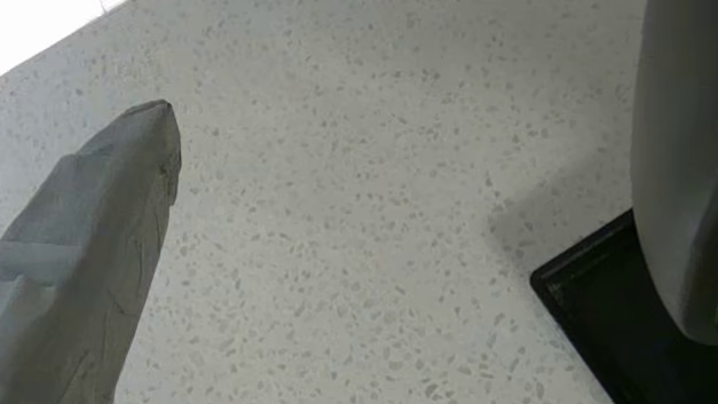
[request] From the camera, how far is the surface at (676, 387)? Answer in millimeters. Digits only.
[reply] 242
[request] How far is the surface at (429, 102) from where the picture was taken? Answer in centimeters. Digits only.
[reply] 31.5
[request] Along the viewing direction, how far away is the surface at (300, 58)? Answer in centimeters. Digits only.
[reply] 34.5
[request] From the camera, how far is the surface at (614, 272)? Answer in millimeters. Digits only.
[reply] 260
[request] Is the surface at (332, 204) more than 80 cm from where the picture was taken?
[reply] No.
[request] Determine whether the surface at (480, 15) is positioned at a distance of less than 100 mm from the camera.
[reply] No.
